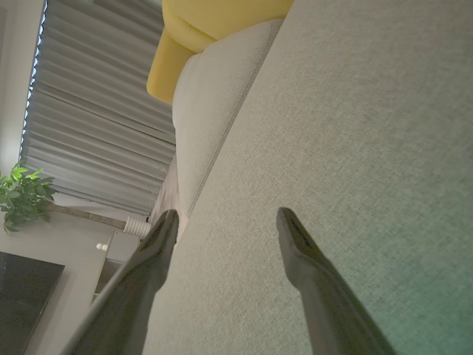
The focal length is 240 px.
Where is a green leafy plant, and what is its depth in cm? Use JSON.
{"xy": [23, 191], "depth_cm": 279.3}
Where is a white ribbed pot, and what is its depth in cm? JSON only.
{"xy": [137, 227], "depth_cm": 342.3}
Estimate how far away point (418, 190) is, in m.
0.114
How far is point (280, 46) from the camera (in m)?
0.320
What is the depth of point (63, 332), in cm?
219.7
